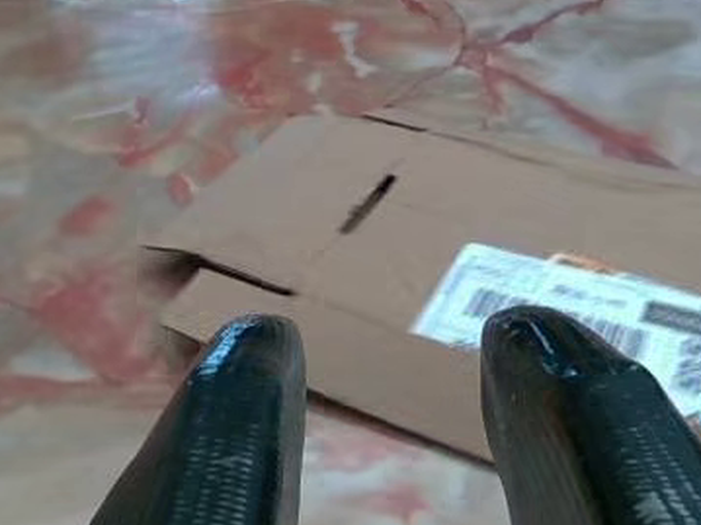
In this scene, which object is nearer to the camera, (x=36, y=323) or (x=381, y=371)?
(x=381, y=371)

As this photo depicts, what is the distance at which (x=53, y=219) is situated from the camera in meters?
0.30

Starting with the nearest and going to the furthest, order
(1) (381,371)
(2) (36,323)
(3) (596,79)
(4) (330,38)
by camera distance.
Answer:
(1) (381,371) → (2) (36,323) → (3) (596,79) → (4) (330,38)

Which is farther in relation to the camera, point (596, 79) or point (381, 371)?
point (596, 79)

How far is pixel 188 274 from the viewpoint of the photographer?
27.1 centimetres

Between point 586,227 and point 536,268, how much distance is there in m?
0.03

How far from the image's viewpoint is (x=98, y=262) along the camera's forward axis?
28.0 centimetres

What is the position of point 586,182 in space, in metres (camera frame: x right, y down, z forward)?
(0.088, -0.030, 0.299)

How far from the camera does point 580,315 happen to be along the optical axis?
230mm

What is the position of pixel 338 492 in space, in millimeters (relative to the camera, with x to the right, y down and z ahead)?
(-3, 57, 196)

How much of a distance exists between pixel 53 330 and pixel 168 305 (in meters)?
0.04

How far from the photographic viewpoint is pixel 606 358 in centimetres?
8.0

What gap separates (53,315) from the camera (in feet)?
0.85

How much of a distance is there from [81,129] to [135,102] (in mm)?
32

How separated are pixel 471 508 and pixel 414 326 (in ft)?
0.19

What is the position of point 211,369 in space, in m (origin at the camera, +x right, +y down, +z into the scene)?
(-0.014, 0.011, 0.081)

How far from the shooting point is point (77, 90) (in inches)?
15.88

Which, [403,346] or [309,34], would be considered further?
[309,34]

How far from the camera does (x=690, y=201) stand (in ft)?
0.94

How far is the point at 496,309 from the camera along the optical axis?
0.23 metres

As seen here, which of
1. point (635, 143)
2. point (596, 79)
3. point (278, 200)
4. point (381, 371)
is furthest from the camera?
point (596, 79)

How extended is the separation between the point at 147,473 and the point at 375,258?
19.3 cm

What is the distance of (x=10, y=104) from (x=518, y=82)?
25.1cm
